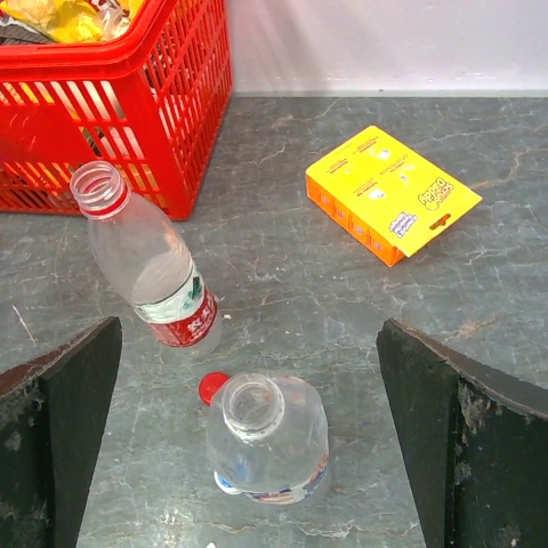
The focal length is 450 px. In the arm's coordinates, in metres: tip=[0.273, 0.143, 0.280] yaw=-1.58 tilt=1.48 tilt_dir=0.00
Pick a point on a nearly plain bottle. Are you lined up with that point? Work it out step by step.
Nearly plain bottle: at (270, 440)
Going straight down, the gripper lands at: (281, 406)
Offset right in the picture: about -0.009 m
Offset up in the picture: about -0.012 m
Picture right, in the arm's axes = (cos(yaw), sin(yaw)) = (cos(-1.58), sin(-1.58)) = (-0.009, -1.000)
Picture up, in the arm's axes = (-sin(yaw), cos(yaw)) = (1.000, -0.009)
Move = offset right * picture right + offset up * picture up = -0.009 * (-0.009, -1.000) + (-0.012) * (1.000, -0.009) = (-0.012, 0.009) m
New position = tip + move = (0.273, 0.143) + (-0.012, 0.009) = (0.261, 0.152) m
Length of the move = sqrt((-0.012)^2 + 0.009^2) = 0.015 m
Lined up (within 0.02 m)? 0.015 < 0.02, so yes
